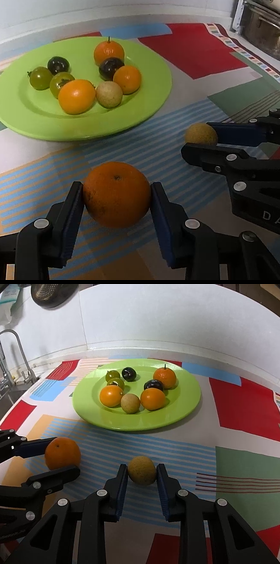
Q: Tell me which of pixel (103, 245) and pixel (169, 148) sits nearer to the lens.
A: Pixel (103, 245).
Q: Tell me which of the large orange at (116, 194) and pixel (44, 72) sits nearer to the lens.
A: The large orange at (116, 194).
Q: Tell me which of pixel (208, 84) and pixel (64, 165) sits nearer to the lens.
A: Pixel (64, 165).
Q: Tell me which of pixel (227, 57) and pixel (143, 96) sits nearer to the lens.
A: Pixel (143, 96).
